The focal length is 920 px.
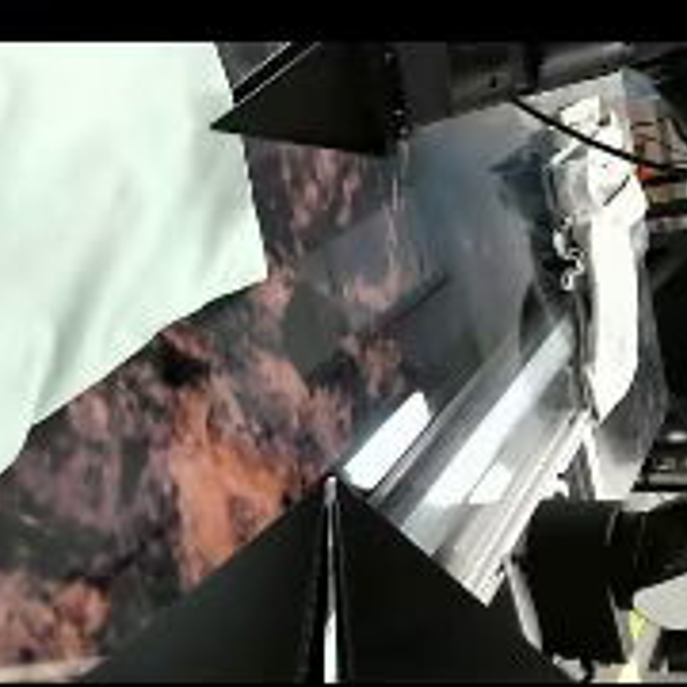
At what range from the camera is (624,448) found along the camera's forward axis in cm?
108.2

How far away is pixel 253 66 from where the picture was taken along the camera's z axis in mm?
525

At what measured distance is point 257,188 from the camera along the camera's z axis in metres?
0.532

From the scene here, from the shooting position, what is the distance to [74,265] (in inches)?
15.49

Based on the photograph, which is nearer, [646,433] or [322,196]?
[322,196]

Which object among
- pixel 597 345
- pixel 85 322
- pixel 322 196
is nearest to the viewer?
pixel 85 322

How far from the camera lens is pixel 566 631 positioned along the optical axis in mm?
778

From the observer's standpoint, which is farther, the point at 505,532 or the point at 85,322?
the point at 505,532

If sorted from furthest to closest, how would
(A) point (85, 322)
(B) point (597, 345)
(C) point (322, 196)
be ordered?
(B) point (597, 345), (C) point (322, 196), (A) point (85, 322)

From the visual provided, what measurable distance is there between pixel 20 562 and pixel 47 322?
0.333 feet

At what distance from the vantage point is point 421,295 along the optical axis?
689mm

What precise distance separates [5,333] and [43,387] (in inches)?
1.13

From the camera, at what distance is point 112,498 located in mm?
423

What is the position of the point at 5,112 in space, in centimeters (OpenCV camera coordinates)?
(-13.5, -9.2, 36.8)

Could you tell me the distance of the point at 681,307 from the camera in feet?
5.683

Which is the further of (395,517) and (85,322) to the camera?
(395,517)

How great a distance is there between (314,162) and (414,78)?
0.145 m

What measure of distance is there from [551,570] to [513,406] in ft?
0.482

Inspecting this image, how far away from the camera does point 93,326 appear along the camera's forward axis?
0.400 metres

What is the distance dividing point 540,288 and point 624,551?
0.270 m

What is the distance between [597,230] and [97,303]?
0.634 metres

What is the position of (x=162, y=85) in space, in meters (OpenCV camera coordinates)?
(-0.086, -0.123, 0.440)

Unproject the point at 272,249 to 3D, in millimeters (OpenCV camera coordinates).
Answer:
(-41, -55, 539)
